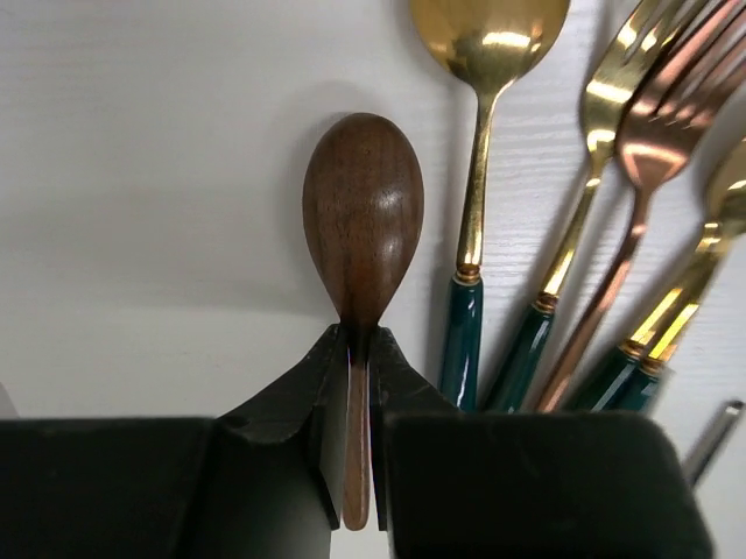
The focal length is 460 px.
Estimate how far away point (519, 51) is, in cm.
11.4
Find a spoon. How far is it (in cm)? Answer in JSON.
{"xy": [364, 197], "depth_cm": 11.8}
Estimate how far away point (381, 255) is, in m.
0.125
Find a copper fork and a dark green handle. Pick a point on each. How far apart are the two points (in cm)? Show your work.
Copper fork: pixel (674, 107), depth ≈ 12.7 cm
Dark green handle: pixel (464, 305), depth ≈ 14.8 cm
Gap across the image ≈ 7.9 cm
Depth gap = 14.8 - 12.7 = 2.1 cm
Straight-line distance = √(gap across the image² + depth gap²) = √(7.9² + 2.1²) = 8.2 cm
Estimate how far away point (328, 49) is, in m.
0.118
